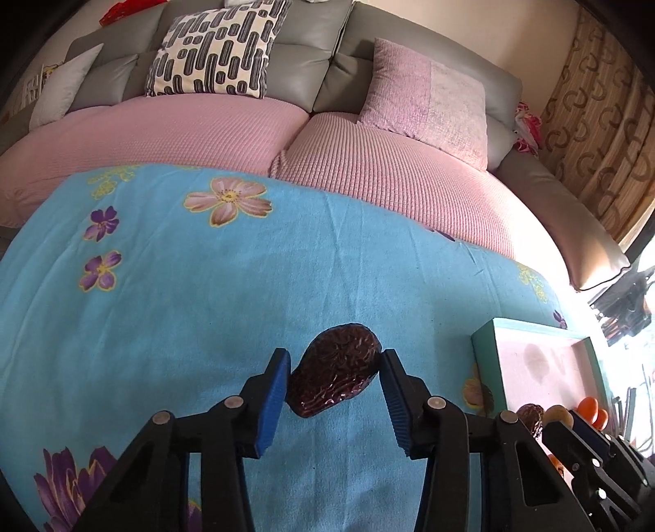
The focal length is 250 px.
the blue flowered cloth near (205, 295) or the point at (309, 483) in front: the point at (309, 483)
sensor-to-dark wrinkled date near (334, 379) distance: 4.6 in
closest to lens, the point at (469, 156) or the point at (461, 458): the point at (461, 458)
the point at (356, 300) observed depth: 7.7 in
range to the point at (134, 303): 5.4 in
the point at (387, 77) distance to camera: 19.3 in
